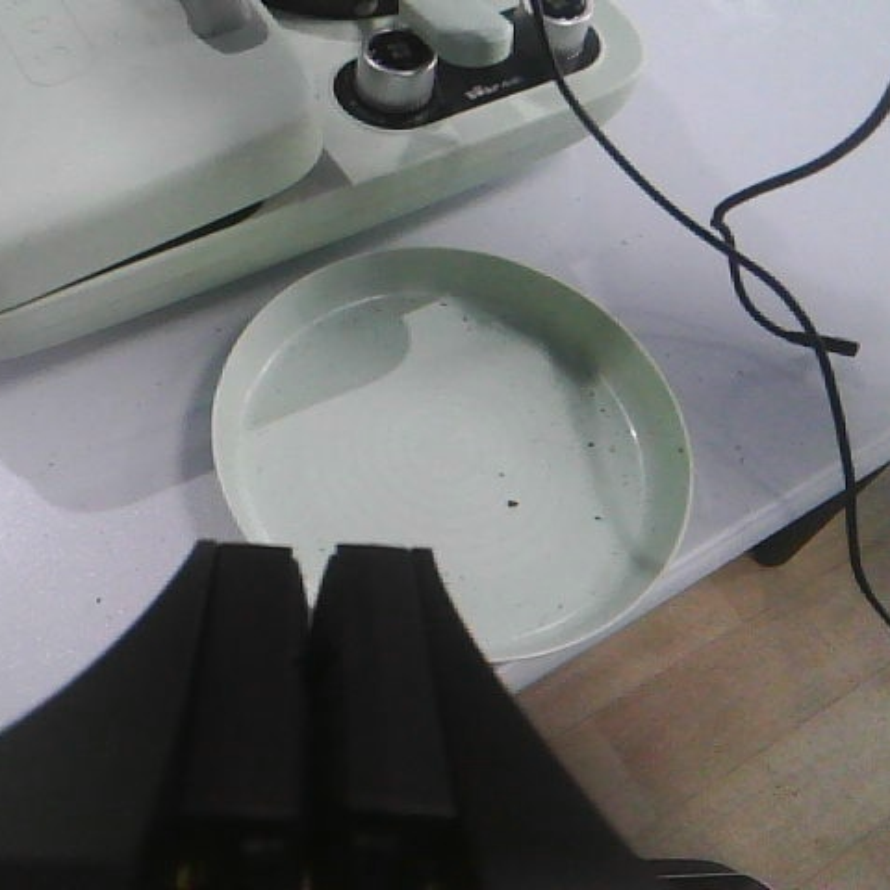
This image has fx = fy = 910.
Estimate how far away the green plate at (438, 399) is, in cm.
34.6
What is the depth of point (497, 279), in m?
0.402
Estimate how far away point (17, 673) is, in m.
0.314
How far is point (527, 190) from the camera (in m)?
0.455
